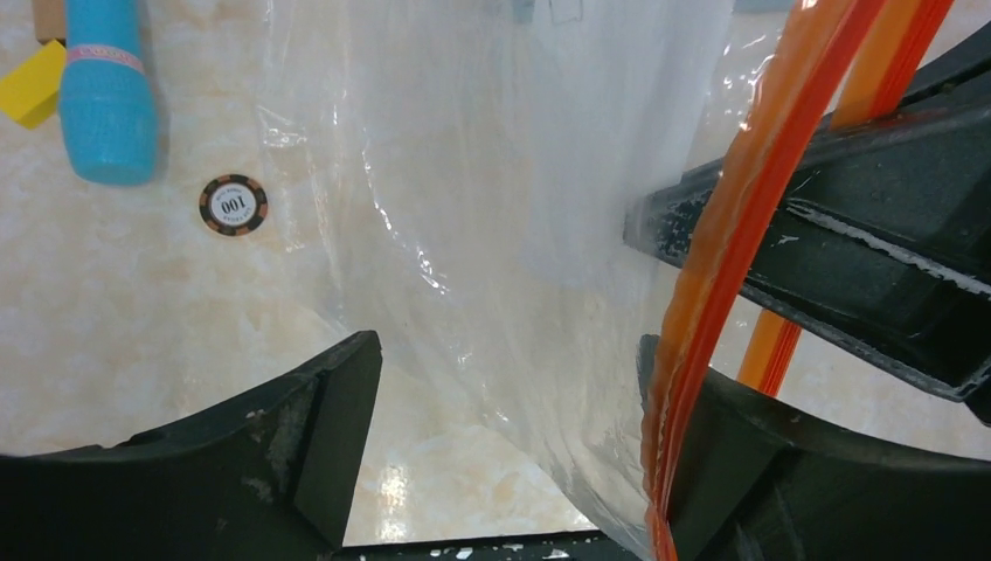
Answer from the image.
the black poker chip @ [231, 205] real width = 40 millimeters
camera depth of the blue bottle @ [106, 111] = 272 millimeters
